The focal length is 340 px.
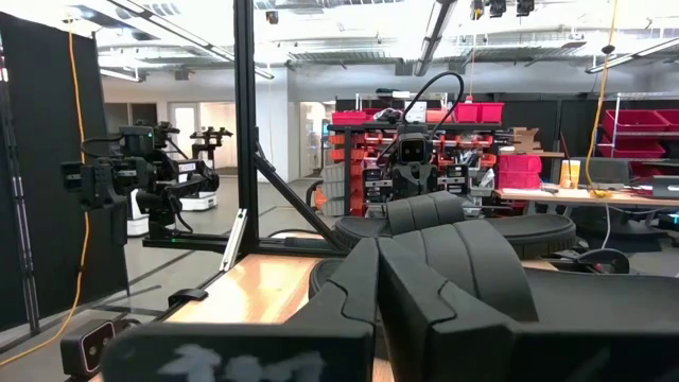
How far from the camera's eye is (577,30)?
371.1 centimetres

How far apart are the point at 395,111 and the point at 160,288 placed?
194.9 centimetres

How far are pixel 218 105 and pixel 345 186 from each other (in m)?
3.050

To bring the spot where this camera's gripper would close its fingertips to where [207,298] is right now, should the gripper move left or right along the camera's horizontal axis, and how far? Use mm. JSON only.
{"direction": "left", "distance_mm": 233}

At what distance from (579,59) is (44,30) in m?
5.041

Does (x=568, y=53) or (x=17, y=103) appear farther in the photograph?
(x=568, y=53)

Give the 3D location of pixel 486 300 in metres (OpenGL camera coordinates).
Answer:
(0.077, -0.058, -0.178)

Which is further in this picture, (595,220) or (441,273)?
(595,220)

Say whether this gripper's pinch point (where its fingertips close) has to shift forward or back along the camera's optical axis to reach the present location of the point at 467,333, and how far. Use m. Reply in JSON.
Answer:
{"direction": "back", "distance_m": 0.064}

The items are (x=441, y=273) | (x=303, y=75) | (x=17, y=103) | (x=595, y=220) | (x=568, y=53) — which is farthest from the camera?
(x=303, y=75)

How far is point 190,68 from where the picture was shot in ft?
15.516

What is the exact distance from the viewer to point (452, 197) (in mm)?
332

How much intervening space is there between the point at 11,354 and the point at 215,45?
401.7 centimetres

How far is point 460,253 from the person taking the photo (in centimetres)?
19.3

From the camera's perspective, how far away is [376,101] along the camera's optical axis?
131.25 inches

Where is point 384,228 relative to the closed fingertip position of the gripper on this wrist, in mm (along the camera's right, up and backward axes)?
(35, -20, -248)

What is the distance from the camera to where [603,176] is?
2.188m

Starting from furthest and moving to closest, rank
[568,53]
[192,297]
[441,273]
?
[568,53] → [192,297] → [441,273]

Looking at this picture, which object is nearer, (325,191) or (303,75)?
(325,191)

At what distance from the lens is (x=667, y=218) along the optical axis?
2.498 meters

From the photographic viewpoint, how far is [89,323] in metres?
0.393

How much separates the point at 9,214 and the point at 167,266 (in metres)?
1.172

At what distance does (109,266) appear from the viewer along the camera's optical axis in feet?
6.888

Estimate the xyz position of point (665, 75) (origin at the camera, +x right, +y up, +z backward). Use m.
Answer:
(3.656, 1.300, -3.793)

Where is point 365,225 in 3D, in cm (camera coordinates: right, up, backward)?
(2.7, -3.7, -36.8)

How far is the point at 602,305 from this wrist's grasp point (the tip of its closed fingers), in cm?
17.8

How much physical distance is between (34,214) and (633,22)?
5.279 metres
